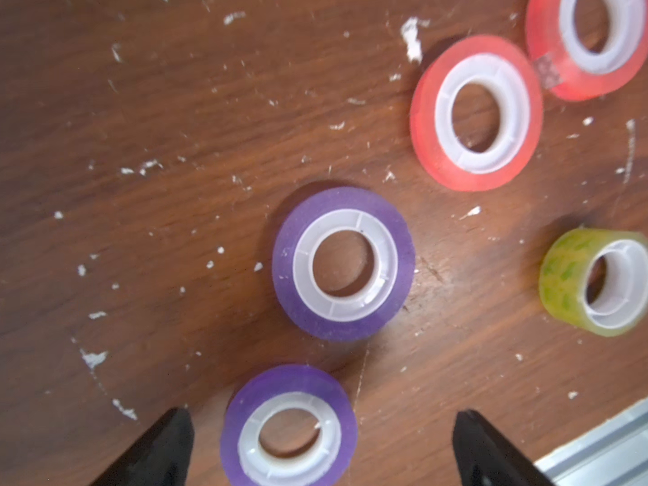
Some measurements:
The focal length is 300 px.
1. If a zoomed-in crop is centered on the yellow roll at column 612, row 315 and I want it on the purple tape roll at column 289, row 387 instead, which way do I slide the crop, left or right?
Left.
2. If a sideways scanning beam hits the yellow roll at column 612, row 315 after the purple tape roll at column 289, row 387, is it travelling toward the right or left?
Right.
